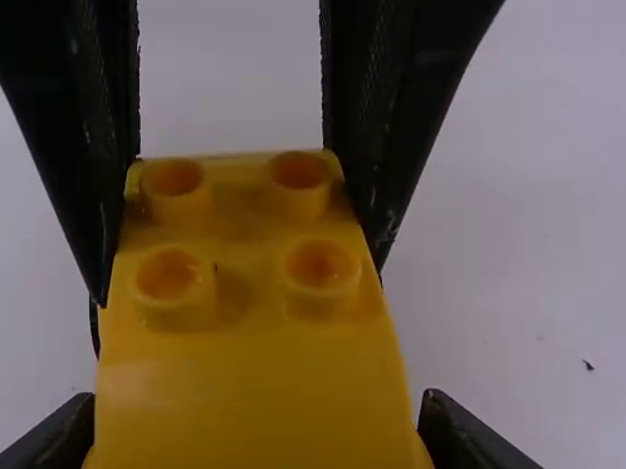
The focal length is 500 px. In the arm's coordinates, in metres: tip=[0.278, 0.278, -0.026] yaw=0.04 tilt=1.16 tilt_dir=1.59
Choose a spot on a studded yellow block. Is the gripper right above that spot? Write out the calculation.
Studded yellow block: pixel (253, 414)
Spot straight below the gripper: (262, 421)
Gap right in the image ≈ -0.002 m
Gap up in the image ≈ -0.015 m
Image right, in the arm's axes = (cos(yaw), sin(yaw)) = (cos(0.04), sin(0.04)) = (0.999, 0.040)
Image up, in the arm's axes = (-sin(yaw), cos(yaw)) = (-0.040, 0.999)
Move = gap right × image right + gap up × image up = -0.002 × (0.999, 0.040) + (-0.015) × (-0.040, 0.999) = (-0.001, -0.015) m
Target = tip + move = (0.278, 0.278) + (-0.001, -0.015) = (0.277, 0.263) m
Length of the move = √((-0.001)² + (-0.015)²) = 0.015 m
Lined up (within 0.02 m)? 0.015 < 0.02, so yes
